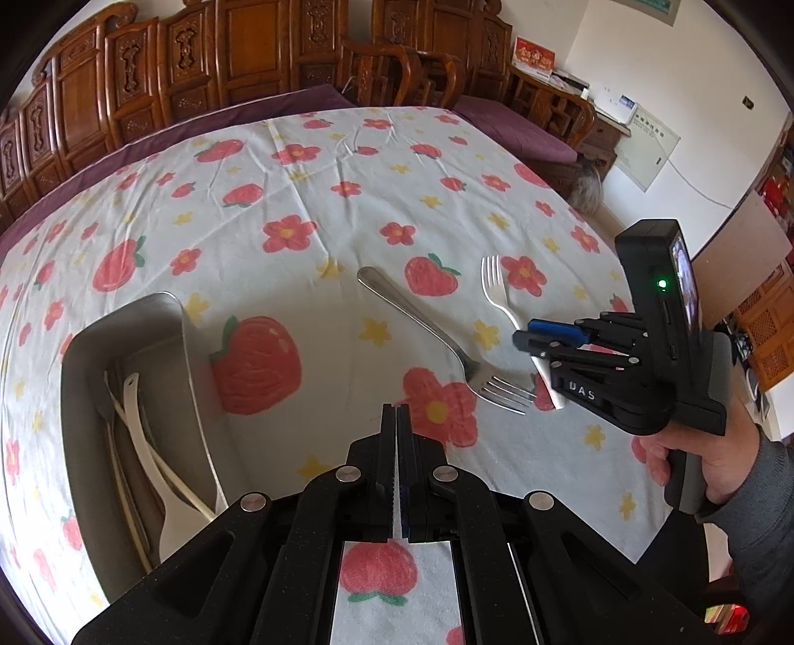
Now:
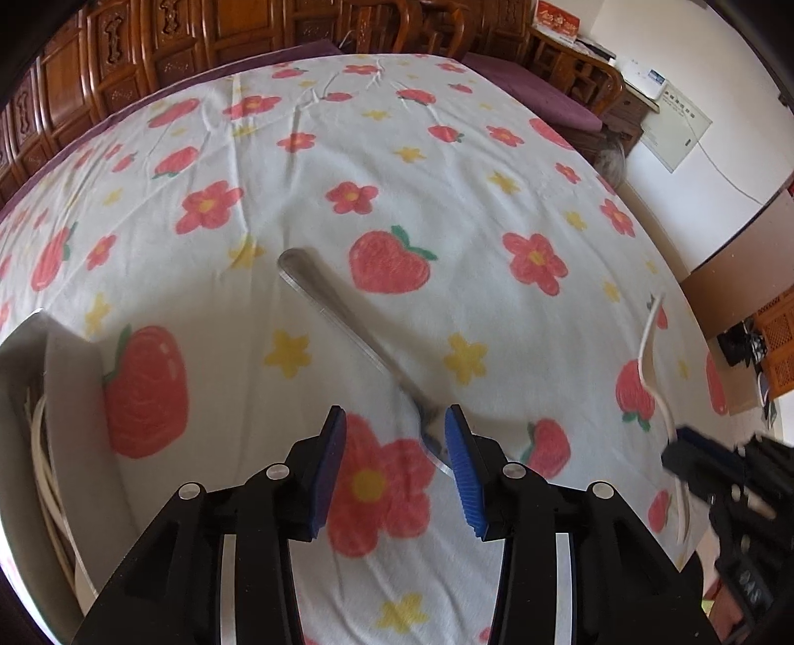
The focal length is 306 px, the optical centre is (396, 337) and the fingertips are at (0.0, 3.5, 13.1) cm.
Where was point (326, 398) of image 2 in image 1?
[405, 360]
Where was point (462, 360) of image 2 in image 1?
[484, 336]
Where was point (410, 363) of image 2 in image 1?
[455, 337]
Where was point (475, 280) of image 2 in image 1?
[485, 287]
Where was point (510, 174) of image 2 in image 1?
[502, 214]
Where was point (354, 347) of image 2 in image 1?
[419, 327]
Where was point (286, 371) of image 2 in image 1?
[376, 343]
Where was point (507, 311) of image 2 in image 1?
[508, 306]
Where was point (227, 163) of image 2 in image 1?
[294, 202]
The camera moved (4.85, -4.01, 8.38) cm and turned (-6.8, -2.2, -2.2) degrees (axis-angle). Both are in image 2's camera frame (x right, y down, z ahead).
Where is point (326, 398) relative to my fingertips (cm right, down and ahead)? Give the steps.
Same point in image 1: (405, 360)
Lens distortion: small
With the camera's turn undone = (405, 360) rotated by (6.8, 2.2, 2.2) degrees = (417, 324)
Parallax in x = 417 - 326 = 91 px
Pixels from centre = 417 - 396 = 21 px
Depth = (focal length × move right - pixels from centre × move ahead) / parallax = (306 × 4.85 - 21 × 8.38) / 91 = (1484.1 - 175.98) / 91 = 1308.12 / 91 = 14.4 cm
Right of the camera = (x - centre x) × depth / focal length = (326 - 396) × 14.4 / 306 = -3.3 cm
Down from the camera = (y - centre y) × depth / focal length = (398 - 337) × 14.4 / 306 = 2.9 cm
From the fingertips = (right, down, depth) - fingertips = (-3.3, 2.9, 14.4) - (0.0, 3.5, 13.1) = (-3.3, -0.6, 1.3) cm
Between the fingers? maybe
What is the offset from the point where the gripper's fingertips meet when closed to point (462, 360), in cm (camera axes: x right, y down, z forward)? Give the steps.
Same point in image 1: (484, 336)
Lens distortion: small
With the camera's turn undone = (484, 336) rotated by (6.8, 2.2, 2.2) degrees = (498, 303)
Parallax in y = 303 - 360 = -57 px
Pixels from centre = 303 - 337 = -34 px
Depth = (focal length × move down - pixels from centre × move ahead) / parallax = (306 × (-4.01) - (-34) × 8.38) / (-57) = (-1227.06 - (-284.92)) / (-57) = -942.14 / (-57) = 16.5 cm
Right of the camera = (x - centre x) × depth / focal length = (462 - 396) × 16.5 / 306 = 3.6 cm
Down from the camera = (y - centre y) × depth / focal length = (360 - 337) × 16.5 / 306 = 1.2 cm
From the fingertips = (right, down, depth) - fingertips = (3.6, 1.2, 16.5) - (0.0, 3.5, 13.1) = (3.6, -2.3, 3.4) cm
Between the fingers? no
